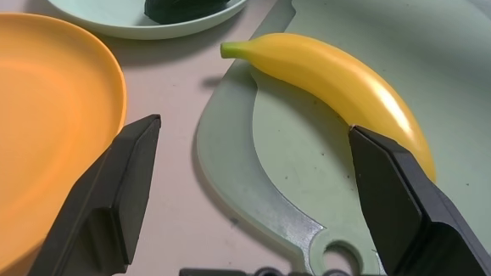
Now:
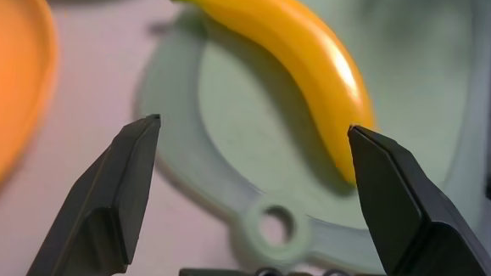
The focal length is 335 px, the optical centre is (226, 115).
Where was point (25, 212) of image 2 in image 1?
hidden
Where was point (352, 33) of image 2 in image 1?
[394, 77]
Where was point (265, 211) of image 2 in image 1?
[328, 247]
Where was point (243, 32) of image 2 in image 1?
[290, 80]
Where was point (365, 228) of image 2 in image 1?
hidden
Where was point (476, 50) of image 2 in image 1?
out of view
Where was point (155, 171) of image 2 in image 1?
[215, 208]
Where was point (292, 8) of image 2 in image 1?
[333, 54]
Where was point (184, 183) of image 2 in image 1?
[243, 218]
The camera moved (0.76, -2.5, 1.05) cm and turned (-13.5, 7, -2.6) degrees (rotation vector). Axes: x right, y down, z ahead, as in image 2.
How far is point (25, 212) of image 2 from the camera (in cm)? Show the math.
In image 1: hidden, so can't triangulate
Estimated depth ≈ 16.8 cm
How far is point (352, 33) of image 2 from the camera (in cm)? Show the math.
In image 1: (394, 77)
Lens distortion: small
Corrected for the turn = (394, 77) rotated by (13.5, -7, 2.6) degrees = (356, 5)
Disparity in y = 5 - 33 = -28 px
Pixels from centre = 5 - 115 = -110 px
Depth = (focal length × move down - pixels from centre × move ahead) / disparity = (335 × (-2.5) - (-110) × 1.05) / (-28) = (-837.5 - (-115.5)) / (-28) = -722 / (-28) = 25.8 cm
